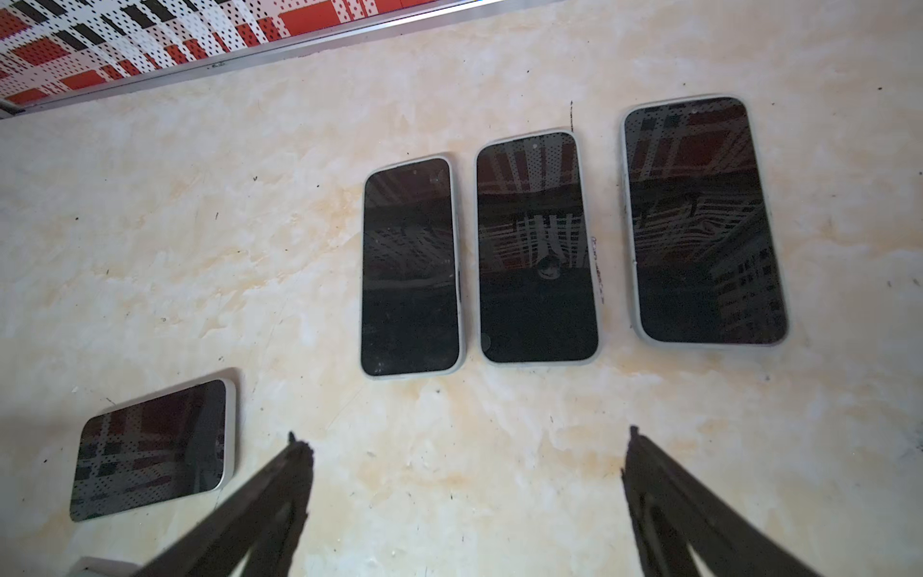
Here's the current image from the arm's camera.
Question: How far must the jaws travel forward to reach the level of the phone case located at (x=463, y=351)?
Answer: Around 4.0 in forward.

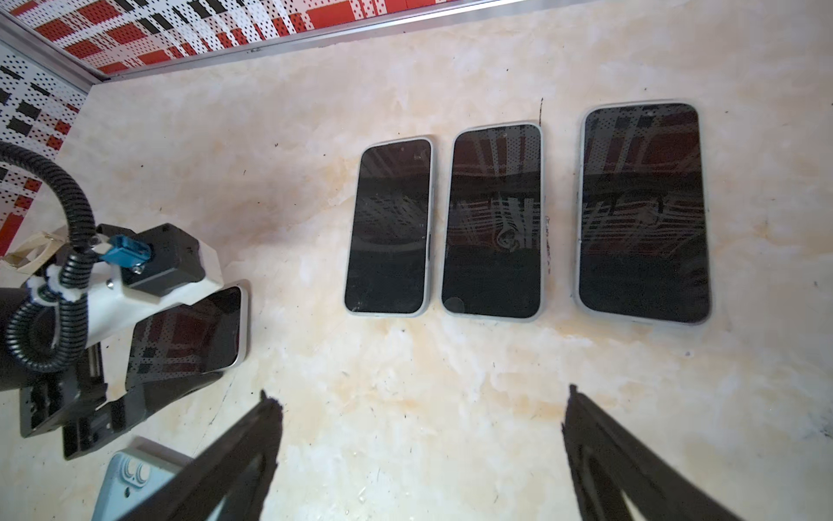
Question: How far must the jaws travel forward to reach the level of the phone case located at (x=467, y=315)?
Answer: Around 4.3 in forward.

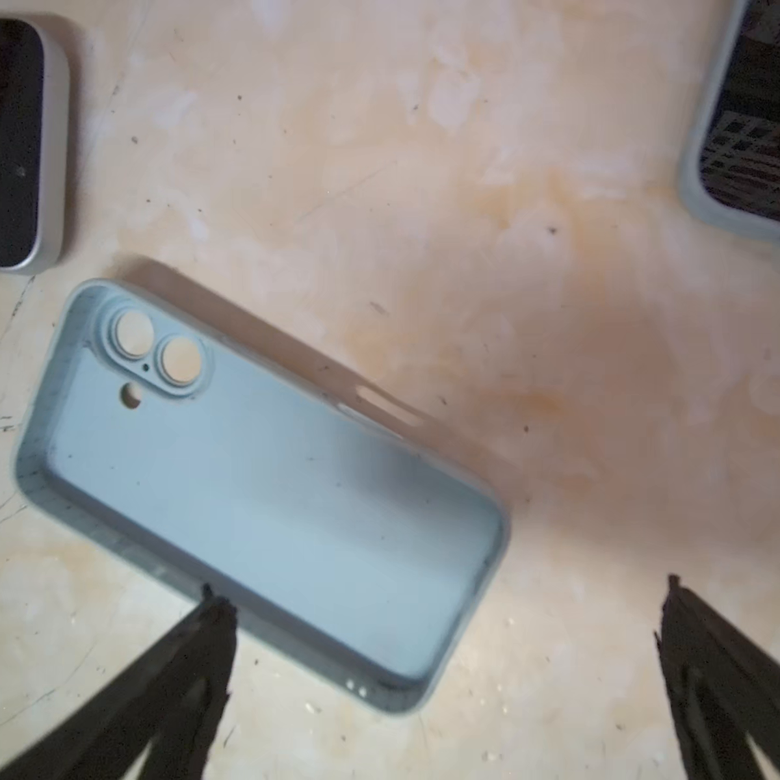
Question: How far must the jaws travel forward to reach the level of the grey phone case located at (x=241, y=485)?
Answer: Around 2.0 in forward.

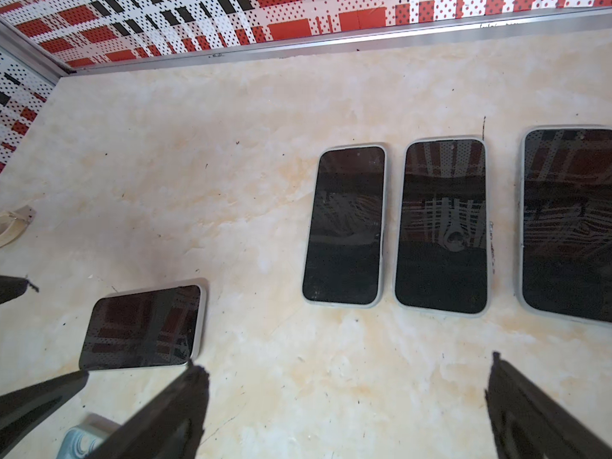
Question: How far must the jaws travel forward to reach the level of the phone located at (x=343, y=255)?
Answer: Around 6.2 in forward.

